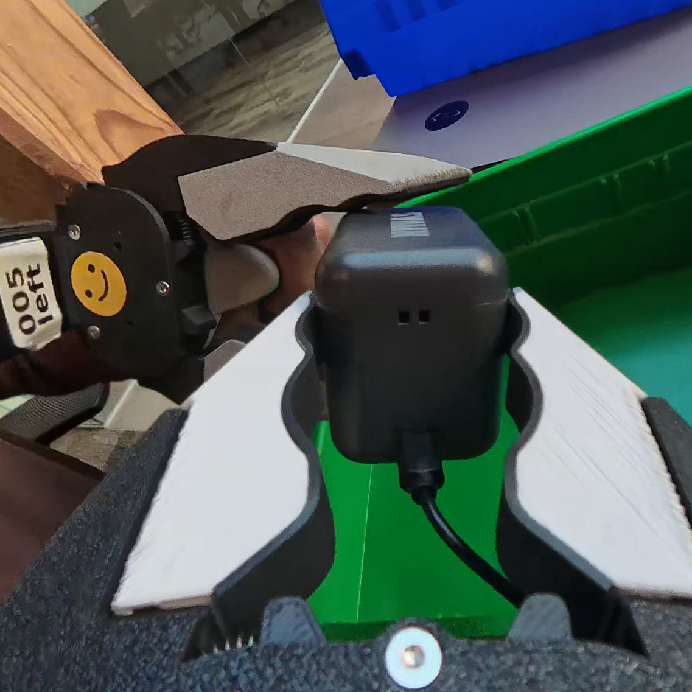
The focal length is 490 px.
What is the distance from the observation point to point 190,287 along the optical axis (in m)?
0.202

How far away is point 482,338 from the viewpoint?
0.111 m

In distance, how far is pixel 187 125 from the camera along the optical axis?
13.694ft

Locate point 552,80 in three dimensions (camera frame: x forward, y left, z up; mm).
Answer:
(311, -141, 179)

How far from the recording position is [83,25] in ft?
1.984

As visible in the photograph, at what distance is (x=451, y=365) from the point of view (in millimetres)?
114

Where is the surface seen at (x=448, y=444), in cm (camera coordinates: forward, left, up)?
(12.5, -2.8, -2.5)

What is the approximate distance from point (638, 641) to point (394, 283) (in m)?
0.076

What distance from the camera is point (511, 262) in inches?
10.76

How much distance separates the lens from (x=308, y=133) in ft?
9.084

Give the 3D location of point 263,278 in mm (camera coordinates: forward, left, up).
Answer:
(210, 31, 28)

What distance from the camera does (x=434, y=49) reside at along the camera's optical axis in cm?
37.0

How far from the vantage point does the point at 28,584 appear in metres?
0.069
